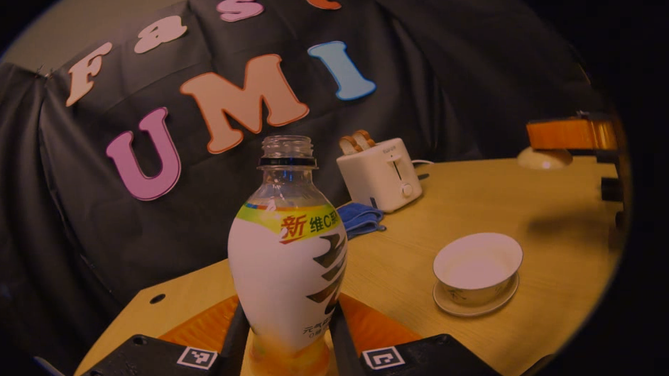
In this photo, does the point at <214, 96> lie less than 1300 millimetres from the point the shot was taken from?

yes

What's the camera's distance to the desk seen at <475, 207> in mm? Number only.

394

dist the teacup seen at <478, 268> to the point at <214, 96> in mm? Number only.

804

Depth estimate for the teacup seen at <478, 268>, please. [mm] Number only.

155

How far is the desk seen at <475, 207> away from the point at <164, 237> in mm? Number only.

856

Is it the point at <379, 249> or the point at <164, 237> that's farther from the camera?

point at <164, 237>

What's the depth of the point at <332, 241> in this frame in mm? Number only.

94

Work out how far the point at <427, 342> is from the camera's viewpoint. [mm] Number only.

69

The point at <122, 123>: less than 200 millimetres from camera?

no

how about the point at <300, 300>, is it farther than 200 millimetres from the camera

no

